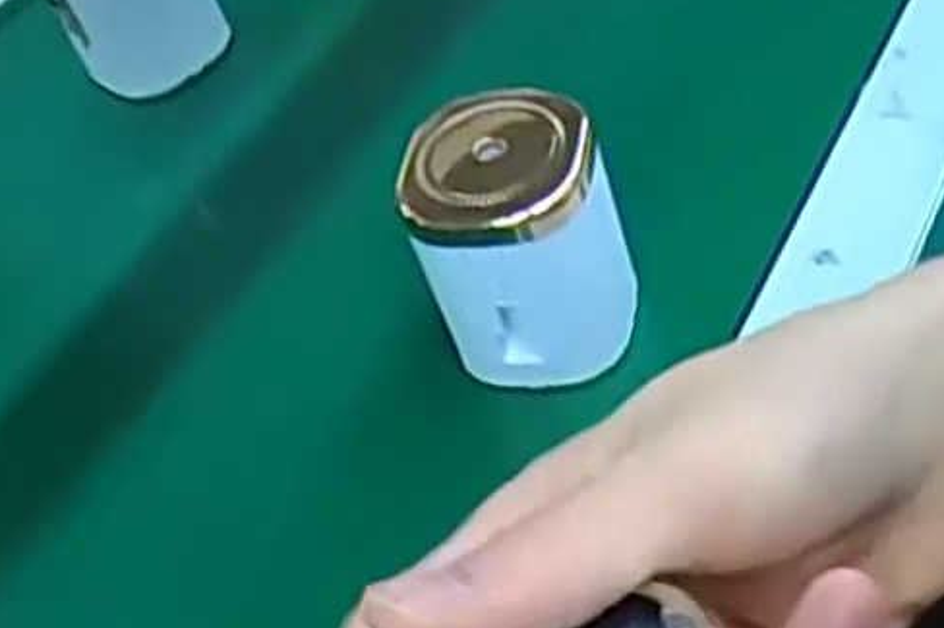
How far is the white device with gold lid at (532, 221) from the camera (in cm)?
40.8
